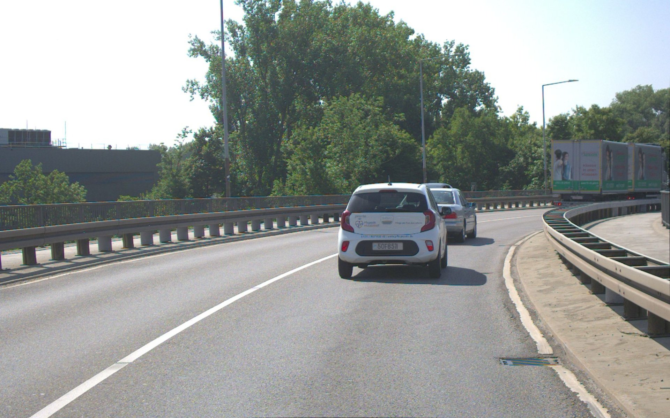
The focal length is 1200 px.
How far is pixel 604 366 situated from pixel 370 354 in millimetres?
2145

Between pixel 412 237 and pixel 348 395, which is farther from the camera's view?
pixel 412 237

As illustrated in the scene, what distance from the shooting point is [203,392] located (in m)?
8.72

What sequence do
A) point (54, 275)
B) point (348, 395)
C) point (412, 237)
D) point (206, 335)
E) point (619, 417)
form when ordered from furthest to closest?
point (54, 275)
point (412, 237)
point (206, 335)
point (348, 395)
point (619, 417)

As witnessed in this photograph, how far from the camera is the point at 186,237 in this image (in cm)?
3074

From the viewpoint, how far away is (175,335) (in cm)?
1179

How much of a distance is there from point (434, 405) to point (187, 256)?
16.5 meters

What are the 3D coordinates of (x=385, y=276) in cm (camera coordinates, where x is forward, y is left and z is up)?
(1900, -84, -114)

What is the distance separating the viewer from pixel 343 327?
40.8 feet

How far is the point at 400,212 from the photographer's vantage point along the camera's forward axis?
17768mm

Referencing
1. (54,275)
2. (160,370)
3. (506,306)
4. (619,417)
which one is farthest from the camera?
(54,275)

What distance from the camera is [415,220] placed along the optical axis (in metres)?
17.8

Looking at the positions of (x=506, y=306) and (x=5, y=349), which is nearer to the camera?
(x=5, y=349)

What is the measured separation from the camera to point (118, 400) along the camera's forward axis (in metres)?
8.36

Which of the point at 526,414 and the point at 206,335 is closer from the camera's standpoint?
the point at 526,414

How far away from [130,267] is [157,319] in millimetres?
8039

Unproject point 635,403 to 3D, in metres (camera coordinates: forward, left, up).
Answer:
(7.87, -1.99, -1.31)

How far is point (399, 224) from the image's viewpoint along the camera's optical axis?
17.8m

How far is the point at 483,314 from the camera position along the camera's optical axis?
1398cm

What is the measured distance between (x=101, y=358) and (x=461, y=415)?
3744 mm

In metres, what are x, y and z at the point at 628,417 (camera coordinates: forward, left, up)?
(7.63, -1.89, -1.35)

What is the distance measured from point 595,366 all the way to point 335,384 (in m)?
2.11

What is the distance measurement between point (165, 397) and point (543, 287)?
8933 millimetres
